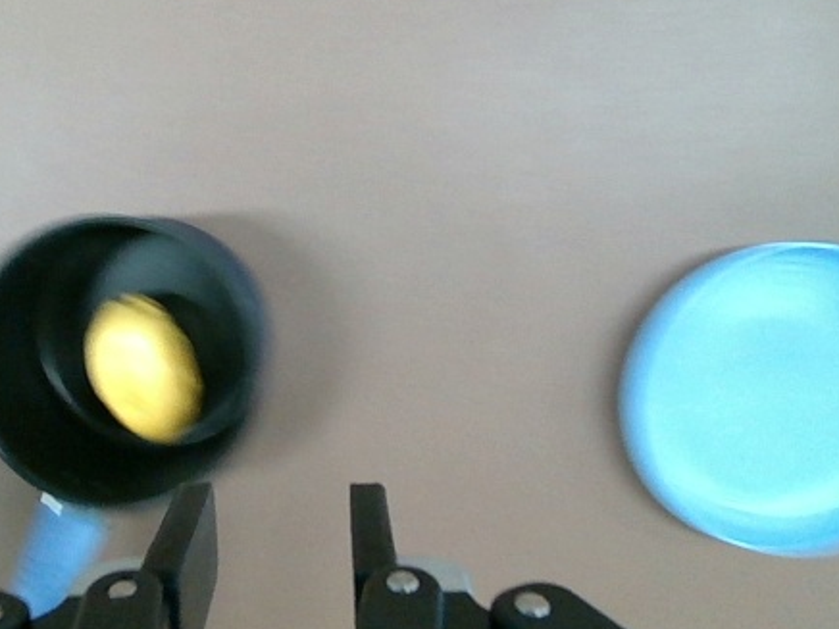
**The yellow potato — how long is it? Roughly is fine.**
9 cm

